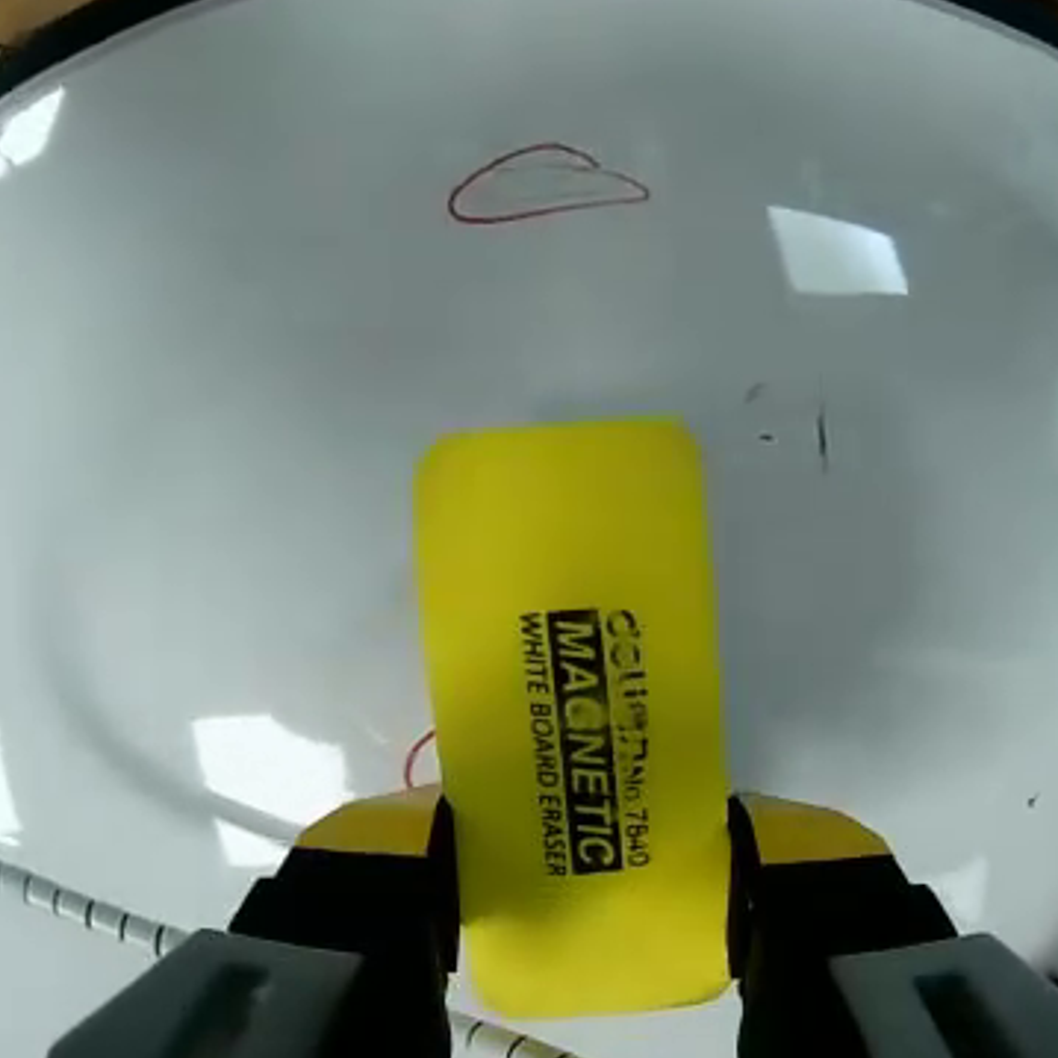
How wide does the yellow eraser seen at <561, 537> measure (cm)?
4.5 centimeters
